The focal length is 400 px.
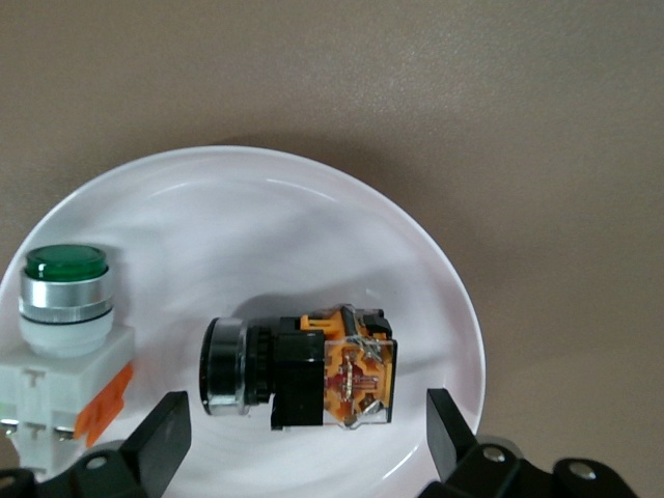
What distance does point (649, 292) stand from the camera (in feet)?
0.540

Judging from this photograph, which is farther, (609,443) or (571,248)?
(609,443)

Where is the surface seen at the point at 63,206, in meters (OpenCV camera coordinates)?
(-0.091, -0.015, 0.134)

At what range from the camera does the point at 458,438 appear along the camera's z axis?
0.115 m

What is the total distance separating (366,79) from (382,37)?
0.014 metres

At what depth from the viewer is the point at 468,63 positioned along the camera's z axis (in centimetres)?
14.1

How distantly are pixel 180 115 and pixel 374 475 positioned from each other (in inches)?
6.83

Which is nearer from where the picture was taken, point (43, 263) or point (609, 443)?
point (43, 263)

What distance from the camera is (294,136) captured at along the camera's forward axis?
5.82 inches

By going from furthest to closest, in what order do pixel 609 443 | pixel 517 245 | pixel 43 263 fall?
1. pixel 609 443
2. pixel 517 245
3. pixel 43 263

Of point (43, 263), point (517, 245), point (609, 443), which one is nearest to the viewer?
point (43, 263)

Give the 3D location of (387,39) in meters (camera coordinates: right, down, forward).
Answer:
(0.018, -0.073, 0.138)

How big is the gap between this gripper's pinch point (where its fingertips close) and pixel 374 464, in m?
0.051

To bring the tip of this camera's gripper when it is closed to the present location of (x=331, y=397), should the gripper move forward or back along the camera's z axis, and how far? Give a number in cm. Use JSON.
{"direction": "back", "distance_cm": 2.0}

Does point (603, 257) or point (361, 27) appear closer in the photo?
point (361, 27)

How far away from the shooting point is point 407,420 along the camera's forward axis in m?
0.176

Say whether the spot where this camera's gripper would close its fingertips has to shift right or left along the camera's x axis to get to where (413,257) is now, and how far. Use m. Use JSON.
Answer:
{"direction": "right", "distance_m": 0.041}

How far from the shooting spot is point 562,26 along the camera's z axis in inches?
5.41

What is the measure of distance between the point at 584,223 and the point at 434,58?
3.42 inches

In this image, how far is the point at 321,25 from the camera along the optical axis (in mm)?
137

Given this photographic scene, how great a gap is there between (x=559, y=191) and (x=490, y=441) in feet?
0.373

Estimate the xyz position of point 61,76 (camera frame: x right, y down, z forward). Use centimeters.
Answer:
(-9.6, -6.2, 14.0)

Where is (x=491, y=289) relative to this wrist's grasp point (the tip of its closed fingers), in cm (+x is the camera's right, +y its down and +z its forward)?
(7.5, -4.4, 0.1)

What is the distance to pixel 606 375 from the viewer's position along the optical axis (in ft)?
0.576

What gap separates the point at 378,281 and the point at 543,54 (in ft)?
0.330

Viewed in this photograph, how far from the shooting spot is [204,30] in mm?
137
